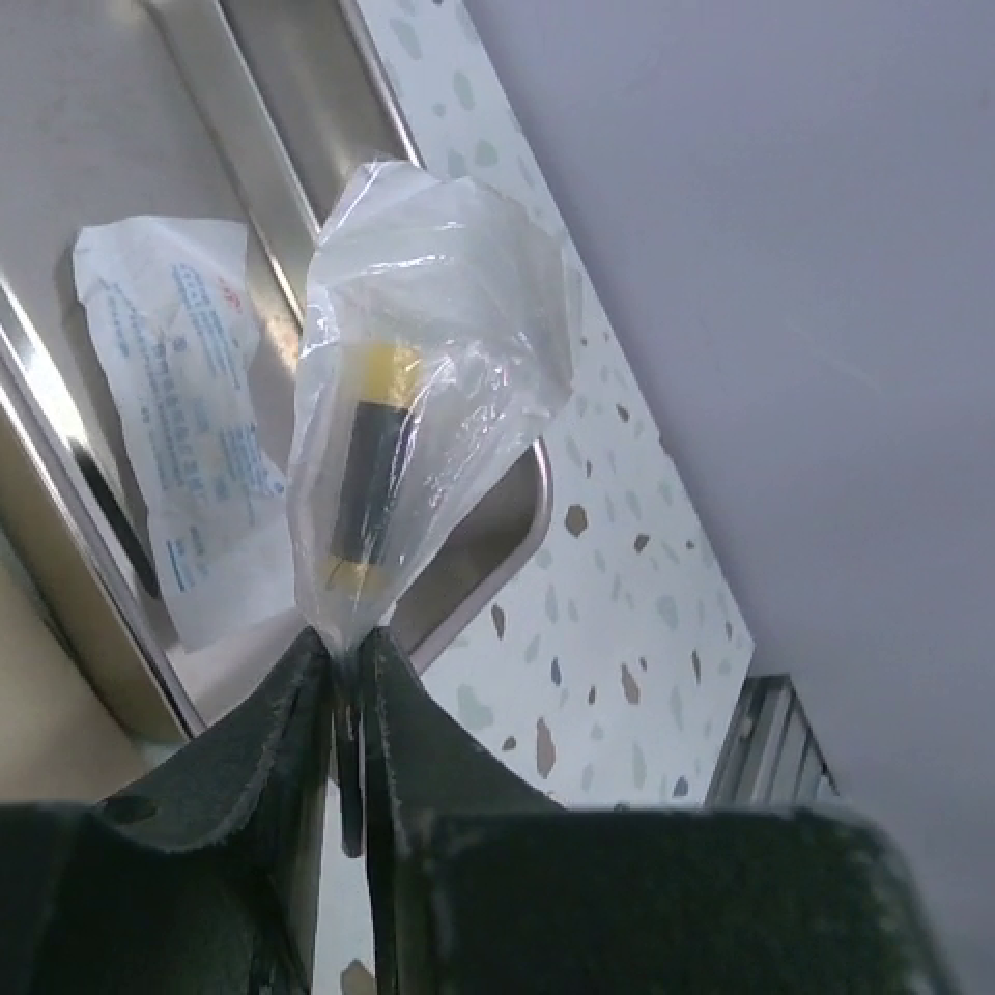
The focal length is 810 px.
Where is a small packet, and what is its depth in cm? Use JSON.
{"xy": [171, 326], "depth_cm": 21.4}
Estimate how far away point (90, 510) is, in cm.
15.5
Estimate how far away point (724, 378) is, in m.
0.415
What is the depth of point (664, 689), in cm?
39.1
